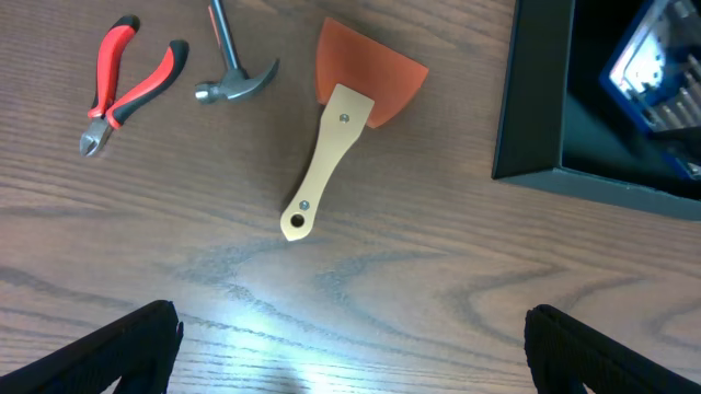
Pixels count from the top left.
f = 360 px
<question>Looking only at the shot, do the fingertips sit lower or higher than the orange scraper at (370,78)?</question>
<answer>lower</answer>
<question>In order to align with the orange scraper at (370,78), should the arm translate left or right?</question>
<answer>right</answer>
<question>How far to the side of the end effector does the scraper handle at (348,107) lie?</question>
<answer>0.3 cm to the left</answer>
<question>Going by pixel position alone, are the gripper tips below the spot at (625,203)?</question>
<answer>yes</answer>
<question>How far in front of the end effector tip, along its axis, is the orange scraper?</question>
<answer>23.6 cm</answer>
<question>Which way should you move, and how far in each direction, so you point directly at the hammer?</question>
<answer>8.9 cm to the left, then 2.8 cm up</answer>
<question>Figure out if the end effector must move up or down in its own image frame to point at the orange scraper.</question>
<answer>up</answer>
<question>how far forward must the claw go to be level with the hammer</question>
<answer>21.2 cm</answer>
